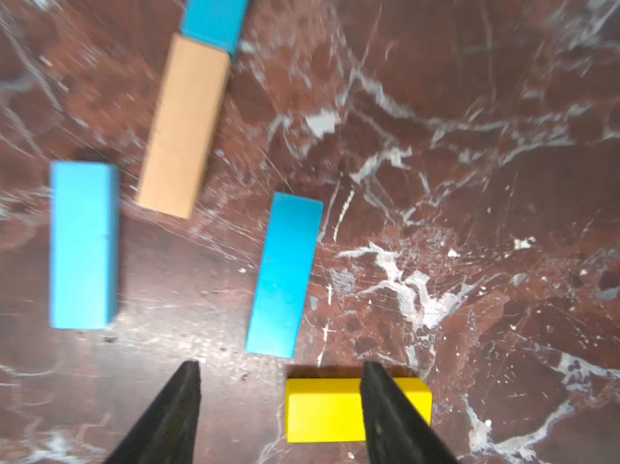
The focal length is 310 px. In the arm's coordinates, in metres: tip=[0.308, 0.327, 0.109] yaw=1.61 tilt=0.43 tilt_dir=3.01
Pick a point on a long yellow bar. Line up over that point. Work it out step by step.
Long yellow bar: at (324, 410)
Where the gripper would land: (270, 284)
Offset right in the picture ≈ 0.034 m
Offset up in the picture ≈ -0.074 m
Picture right, in the arm's axes = (cos(yaw), sin(yaw)) = (cos(1.61), sin(1.61)) = (-0.039, 0.999)
Picture up, in the arm's axes = (-sin(yaw), cos(yaw)) = (-0.999, -0.039)
Move = offset right · picture right + offset up · picture up = 0.034 · (-0.039, 0.999) + (-0.074) · (-0.999, -0.039) = (0.073, 0.037) m
New position = tip + move = (0.308, 0.327) + (0.073, 0.037) = (0.381, 0.364) m
Length of the move = √(0.073² + 0.037²) = 0.082 m
Already lined up (within 0.02 m)? 0.082 ≥ 0.02, so no
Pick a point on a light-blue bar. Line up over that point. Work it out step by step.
Light-blue bar: at (82, 246)
Where the gripper would land: (270, 284)
Offset right in the picture ≈ -0.104 m
Offset up in the picture ≈ 0.022 m
Picture right, in the arm's axes = (cos(yaw), sin(yaw)) = (cos(1.61), sin(1.61)) = (-0.039, 0.999)
Picture up, in the arm's axes = (-sin(yaw), cos(yaw)) = (-0.999, -0.039)
Move = offset right · picture right + offset up · picture up = -0.104 · (-0.039, 0.999) + 0.022 · (-0.999, -0.039) = (-0.018, -0.105) m
New position = tip + move = (0.308, 0.327) + (-0.018, -0.105) = (0.290, 0.222) m
Length of the move = √((-0.018)² + (-0.105)²) = 0.107 m
Already lined up (within 0.02 m)? 0.107 ≥ 0.02, so no
